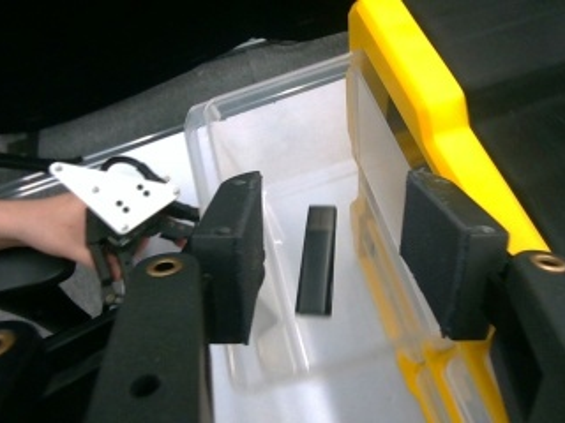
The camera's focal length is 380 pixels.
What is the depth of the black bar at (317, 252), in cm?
20.6
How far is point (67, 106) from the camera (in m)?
1.306
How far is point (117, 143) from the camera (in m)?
1.319
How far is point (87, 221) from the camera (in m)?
0.333
